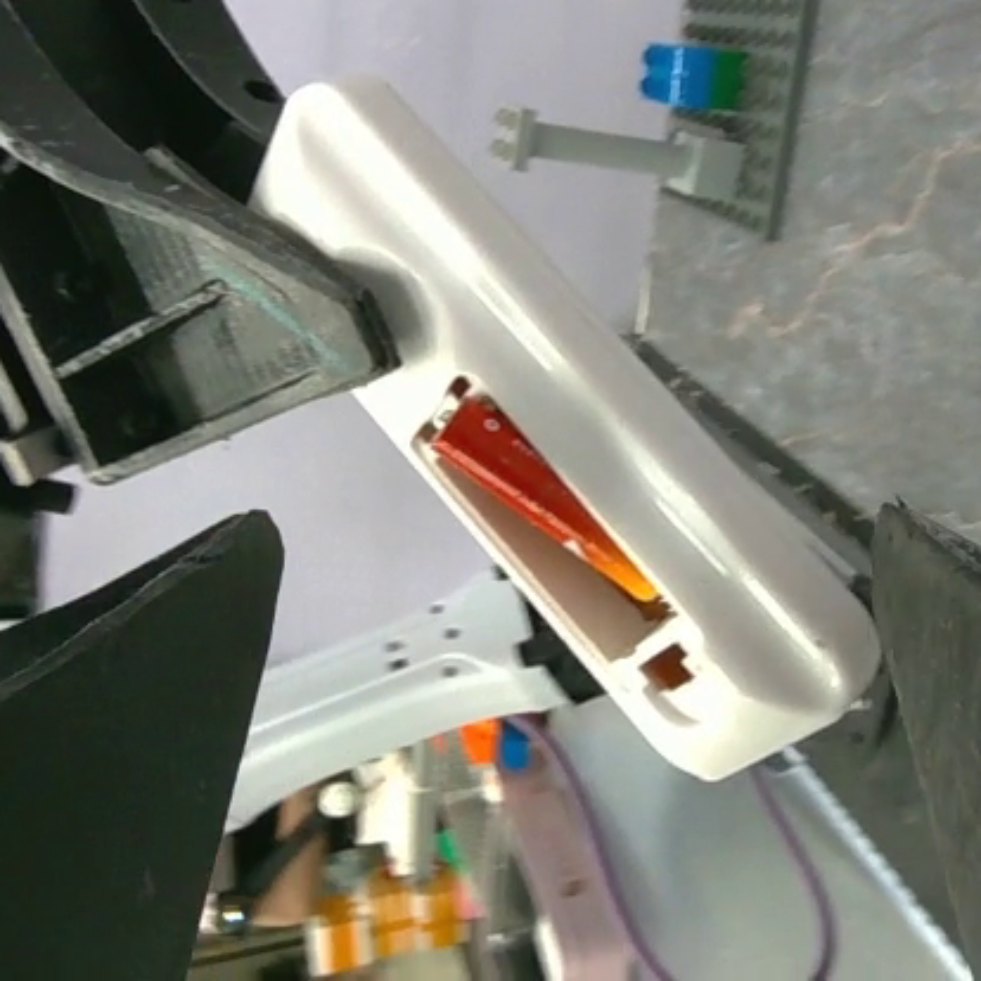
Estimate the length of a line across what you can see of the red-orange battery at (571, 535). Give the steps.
Physical size ≈ 4.3 cm
Endpoints: (453, 416), (642, 606)
Apparent size = √((642 - 453)² + (606 - 416)²) = 268 px
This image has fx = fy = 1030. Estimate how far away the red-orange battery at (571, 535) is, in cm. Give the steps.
Distance from the camera = focal length × physical size / apparent size = 1030 × 4.3 / 268 = 16.5 cm
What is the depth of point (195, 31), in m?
0.218
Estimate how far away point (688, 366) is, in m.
0.663
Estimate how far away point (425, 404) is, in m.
0.170
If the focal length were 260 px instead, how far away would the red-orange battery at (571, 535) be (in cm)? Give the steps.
Distance from the camera = focal length × physical size / apparent size = 260 × 4.3 / 268 = 4.2 cm
